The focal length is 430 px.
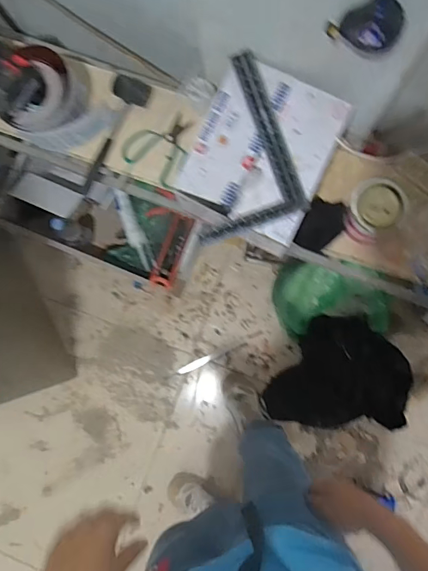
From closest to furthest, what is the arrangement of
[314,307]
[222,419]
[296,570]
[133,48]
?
[296,570], [133,48], [314,307], [222,419]

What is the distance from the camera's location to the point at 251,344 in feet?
4.591

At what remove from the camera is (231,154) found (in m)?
0.739

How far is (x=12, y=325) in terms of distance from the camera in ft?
4.445

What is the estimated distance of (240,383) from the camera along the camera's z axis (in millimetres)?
1372

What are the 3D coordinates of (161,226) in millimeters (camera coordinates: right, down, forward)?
(-161, -183, 1339)

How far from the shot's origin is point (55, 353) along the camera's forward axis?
1418mm

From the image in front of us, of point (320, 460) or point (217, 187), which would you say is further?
point (320, 460)

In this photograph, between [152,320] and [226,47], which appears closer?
[226,47]

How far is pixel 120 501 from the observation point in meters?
1.384

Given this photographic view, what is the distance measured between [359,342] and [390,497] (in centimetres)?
49.6

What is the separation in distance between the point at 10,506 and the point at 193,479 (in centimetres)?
61.7

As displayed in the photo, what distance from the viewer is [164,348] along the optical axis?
55.60 inches

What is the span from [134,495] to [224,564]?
947 mm

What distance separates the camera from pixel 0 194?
1.366 meters

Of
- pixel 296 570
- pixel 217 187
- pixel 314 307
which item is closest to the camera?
pixel 296 570

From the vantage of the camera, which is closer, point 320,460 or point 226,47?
point 226,47

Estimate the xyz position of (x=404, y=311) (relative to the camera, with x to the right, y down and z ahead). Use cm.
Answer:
(58.8, 7.8, 131.6)

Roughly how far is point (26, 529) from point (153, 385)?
2.030 feet

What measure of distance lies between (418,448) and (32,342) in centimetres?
124.9

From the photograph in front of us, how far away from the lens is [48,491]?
1.428 m

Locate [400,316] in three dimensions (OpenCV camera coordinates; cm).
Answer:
(57.5, 9.4, 131.8)

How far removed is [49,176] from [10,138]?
1.156 feet
